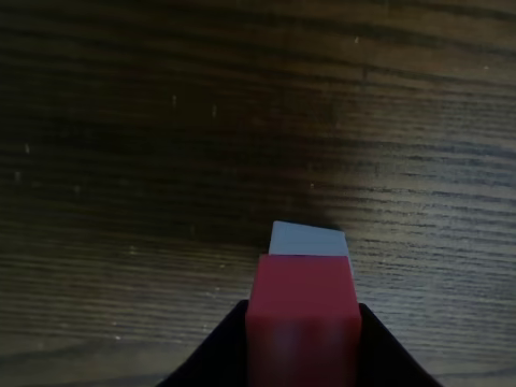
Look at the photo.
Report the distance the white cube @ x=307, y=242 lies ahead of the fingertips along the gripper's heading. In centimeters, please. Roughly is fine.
3
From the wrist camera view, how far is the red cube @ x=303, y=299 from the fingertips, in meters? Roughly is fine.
0.02
